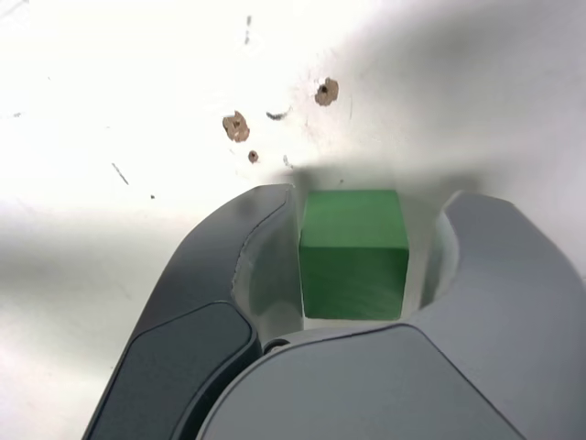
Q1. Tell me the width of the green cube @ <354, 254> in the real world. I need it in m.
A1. 0.036 metres

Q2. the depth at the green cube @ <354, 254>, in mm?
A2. Depth: 119 millimetres.

